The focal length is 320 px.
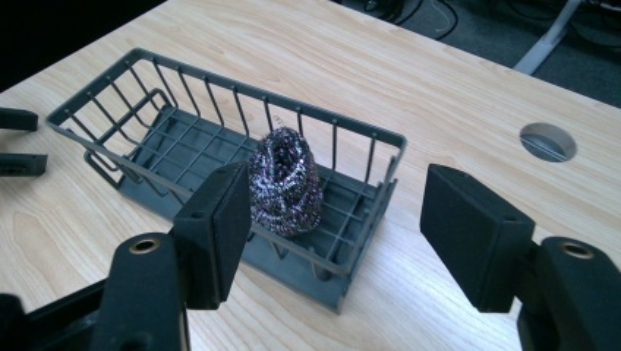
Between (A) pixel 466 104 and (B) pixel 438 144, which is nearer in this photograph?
(B) pixel 438 144

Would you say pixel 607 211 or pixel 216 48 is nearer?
pixel 607 211

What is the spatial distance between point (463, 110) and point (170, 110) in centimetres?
29.8

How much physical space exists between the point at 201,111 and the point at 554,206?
35.8 centimetres

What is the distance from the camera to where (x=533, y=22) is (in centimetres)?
148.4

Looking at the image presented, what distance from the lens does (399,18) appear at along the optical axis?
5.113 feet

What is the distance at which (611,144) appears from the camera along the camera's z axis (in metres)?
0.30

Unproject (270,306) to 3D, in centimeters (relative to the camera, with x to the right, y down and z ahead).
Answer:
(-3.0, 9.9, 23.9)

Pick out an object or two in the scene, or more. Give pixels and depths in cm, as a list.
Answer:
- scouring ball (284,182): 18.3 cm
- basket (221,81): 23.2 cm

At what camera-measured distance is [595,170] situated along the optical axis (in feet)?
0.94

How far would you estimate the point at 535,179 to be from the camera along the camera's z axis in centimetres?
28.4

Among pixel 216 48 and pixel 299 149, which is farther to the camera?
pixel 216 48

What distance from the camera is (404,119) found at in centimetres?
33.4

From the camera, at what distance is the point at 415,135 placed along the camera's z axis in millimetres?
321

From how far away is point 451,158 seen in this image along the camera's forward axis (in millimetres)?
302

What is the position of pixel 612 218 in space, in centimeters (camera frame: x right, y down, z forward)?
(24.8, 3.6, 25.9)

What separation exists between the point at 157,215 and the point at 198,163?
6.3 cm

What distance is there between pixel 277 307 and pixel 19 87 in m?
0.44
